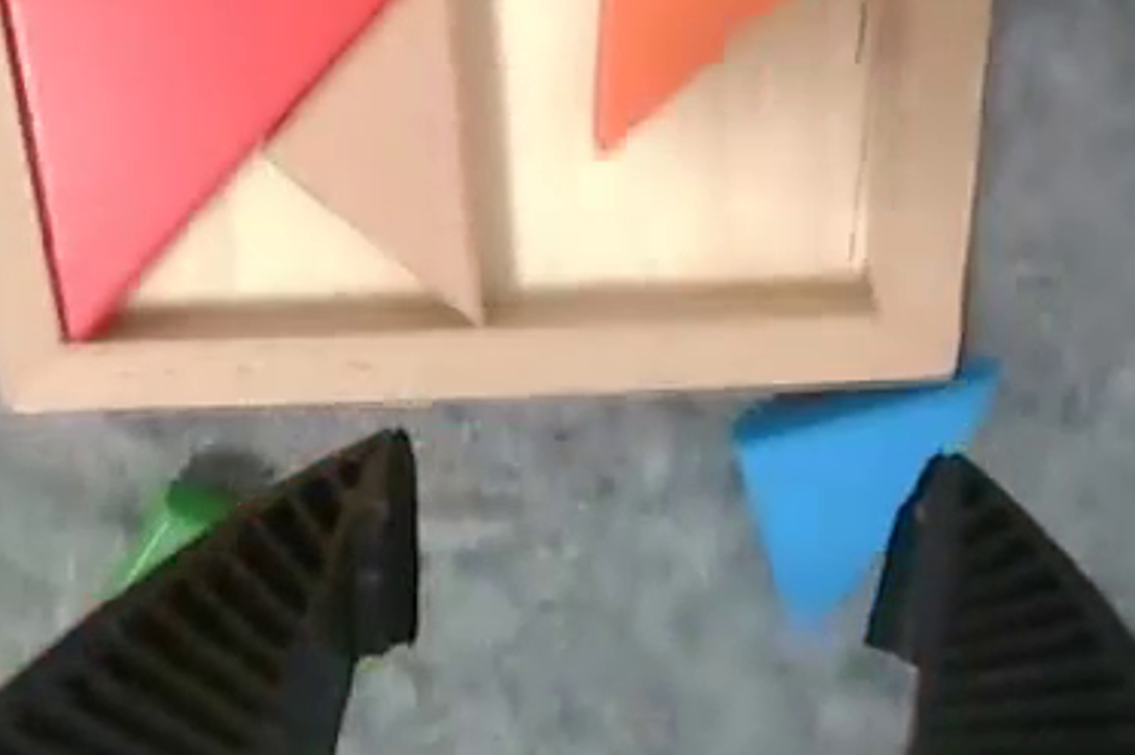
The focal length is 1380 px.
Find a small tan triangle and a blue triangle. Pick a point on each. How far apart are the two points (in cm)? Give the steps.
Small tan triangle: pixel (375, 144), depth ≈ 17.1 cm
Blue triangle: pixel (829, 464), depth ≈ 18.5 cm
Difference in the image plane ≈ 7.3 cm
Depth difference = 18.5 - 17.1 = 1.4 cm
Total distance = √(difference in the image plane² + depth difference²) = √(7.3² + 1.4²) = 7.4 cm
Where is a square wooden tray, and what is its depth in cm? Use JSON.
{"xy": [774, 235], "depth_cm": 17.7}
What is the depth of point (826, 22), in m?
0.17
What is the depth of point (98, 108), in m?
0.17
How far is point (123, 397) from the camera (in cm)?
18.3
